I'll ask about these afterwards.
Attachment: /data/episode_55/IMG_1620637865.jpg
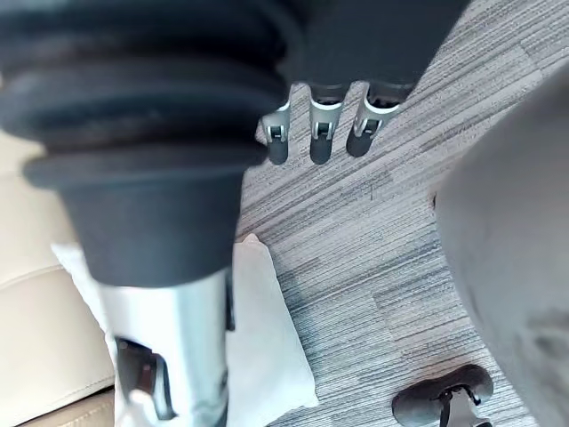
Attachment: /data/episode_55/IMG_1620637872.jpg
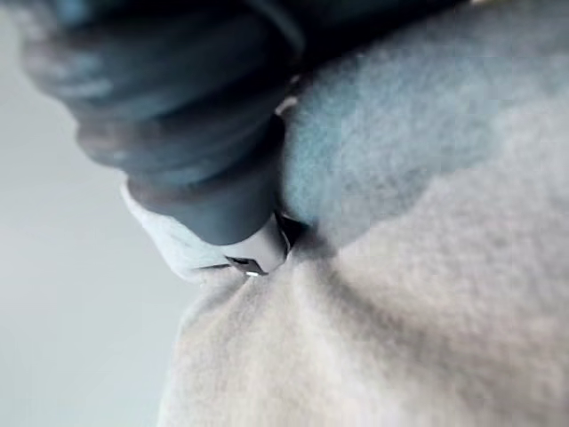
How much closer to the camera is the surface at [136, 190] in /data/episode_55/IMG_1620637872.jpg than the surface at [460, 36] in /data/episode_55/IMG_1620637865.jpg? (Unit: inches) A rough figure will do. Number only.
18
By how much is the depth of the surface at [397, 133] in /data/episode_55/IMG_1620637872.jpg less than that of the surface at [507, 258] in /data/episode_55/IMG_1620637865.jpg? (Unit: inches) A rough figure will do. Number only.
2
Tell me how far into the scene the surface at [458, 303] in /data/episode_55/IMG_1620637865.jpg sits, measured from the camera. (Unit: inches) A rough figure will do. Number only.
19
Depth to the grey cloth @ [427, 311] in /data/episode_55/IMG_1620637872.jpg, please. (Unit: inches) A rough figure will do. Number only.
2
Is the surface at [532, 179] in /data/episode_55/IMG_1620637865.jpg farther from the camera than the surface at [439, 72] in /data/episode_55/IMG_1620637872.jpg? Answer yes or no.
yes
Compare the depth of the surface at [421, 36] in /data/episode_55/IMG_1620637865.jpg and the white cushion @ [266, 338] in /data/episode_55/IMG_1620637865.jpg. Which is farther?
white cushion @ [266, 338] in /data/episode_55/IMG_1620637865.jpg
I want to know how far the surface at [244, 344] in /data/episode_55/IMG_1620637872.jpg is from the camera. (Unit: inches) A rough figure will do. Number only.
4
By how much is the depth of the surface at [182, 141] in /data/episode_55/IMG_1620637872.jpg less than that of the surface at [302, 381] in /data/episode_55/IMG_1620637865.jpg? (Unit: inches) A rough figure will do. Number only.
19
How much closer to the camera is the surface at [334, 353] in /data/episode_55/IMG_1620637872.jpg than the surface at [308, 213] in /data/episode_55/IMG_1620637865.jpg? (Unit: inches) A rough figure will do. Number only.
21
